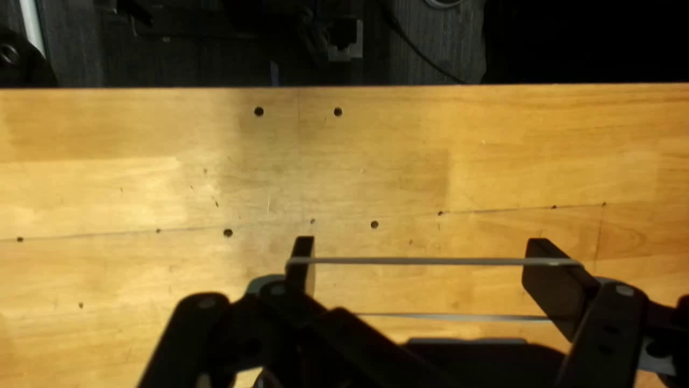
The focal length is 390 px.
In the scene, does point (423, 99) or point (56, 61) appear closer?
point (423, 99)

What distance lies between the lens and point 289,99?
40.8 centimetres

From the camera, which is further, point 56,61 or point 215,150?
point 56,61

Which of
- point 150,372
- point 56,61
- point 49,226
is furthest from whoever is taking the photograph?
point 56,61

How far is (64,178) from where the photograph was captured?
15.40 inches

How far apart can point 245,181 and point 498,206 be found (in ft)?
0.965

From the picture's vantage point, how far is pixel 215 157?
16.09 inches

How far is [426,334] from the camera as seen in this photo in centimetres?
48.9

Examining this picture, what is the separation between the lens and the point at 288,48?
50.36 inches

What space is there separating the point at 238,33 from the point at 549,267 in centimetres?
127.1

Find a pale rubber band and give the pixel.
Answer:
(419,261)

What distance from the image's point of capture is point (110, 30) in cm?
119.5

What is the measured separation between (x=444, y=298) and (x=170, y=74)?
114.1cm

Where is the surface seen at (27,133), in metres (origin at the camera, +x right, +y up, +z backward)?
(-0.304, 0.059, -0.378)

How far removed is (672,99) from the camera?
476mm

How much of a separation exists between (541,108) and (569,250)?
0.185 metres

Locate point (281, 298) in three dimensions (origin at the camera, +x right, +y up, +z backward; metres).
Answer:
(-0.018, -0.029, -0.111)

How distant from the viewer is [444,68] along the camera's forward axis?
1.398 metres
